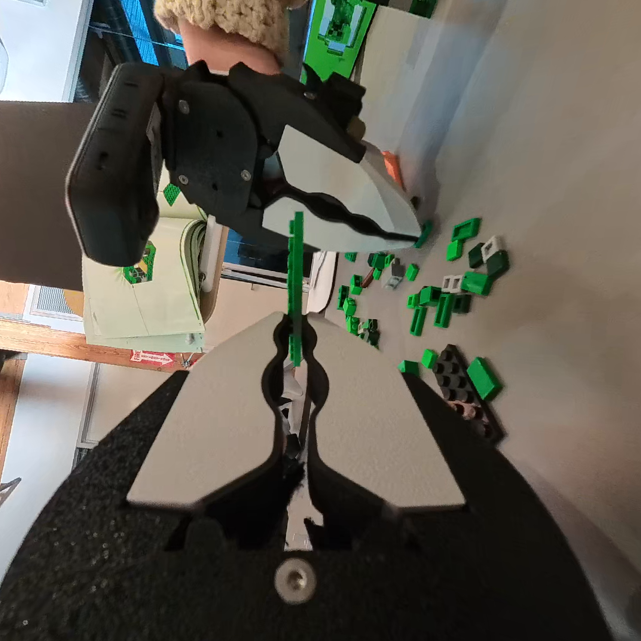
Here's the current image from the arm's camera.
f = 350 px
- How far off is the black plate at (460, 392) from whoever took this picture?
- 143 mm.
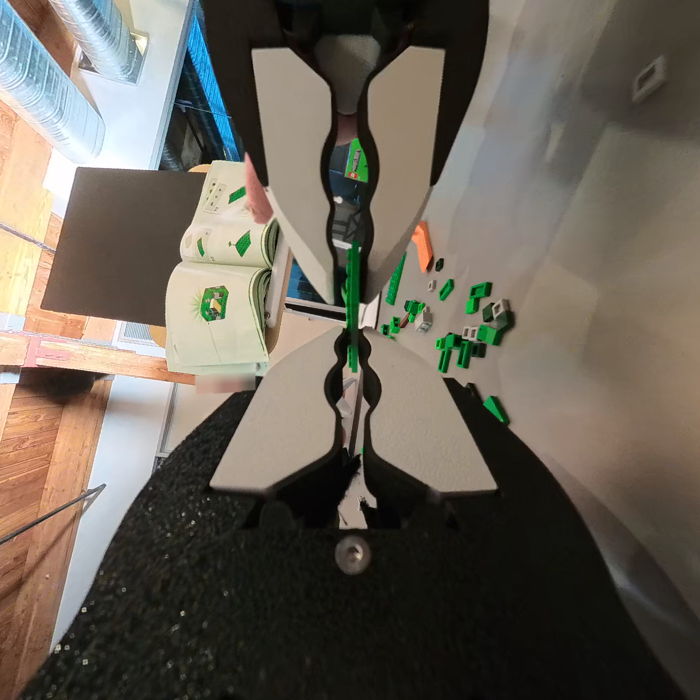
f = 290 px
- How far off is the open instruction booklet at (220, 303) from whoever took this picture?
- 440 mm.
